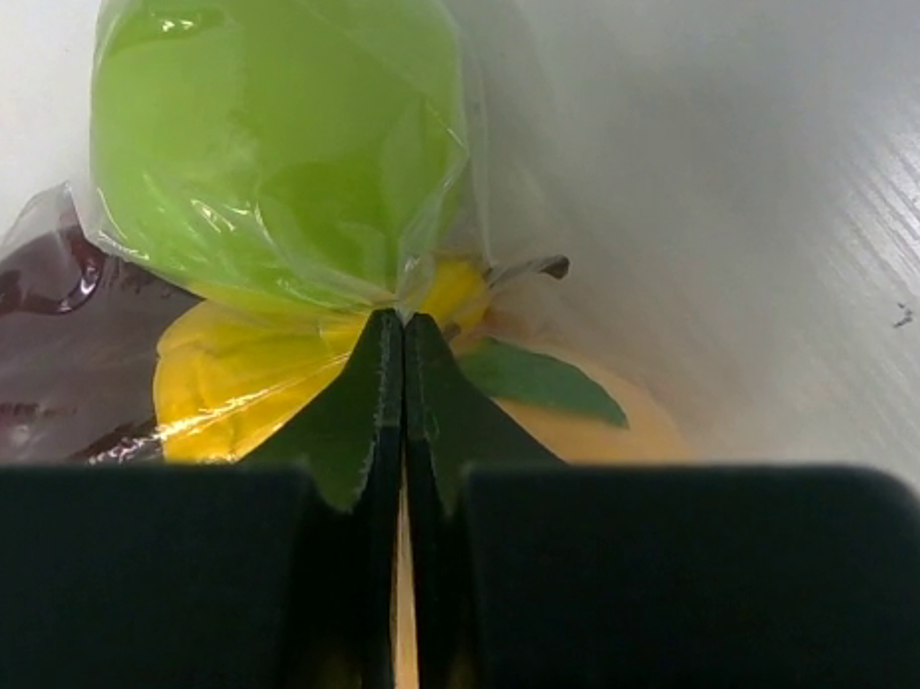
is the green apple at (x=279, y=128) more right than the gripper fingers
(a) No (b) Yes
a

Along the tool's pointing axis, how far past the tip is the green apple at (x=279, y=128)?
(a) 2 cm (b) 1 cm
a

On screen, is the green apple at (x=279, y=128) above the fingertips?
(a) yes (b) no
a

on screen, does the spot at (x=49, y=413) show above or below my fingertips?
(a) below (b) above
a

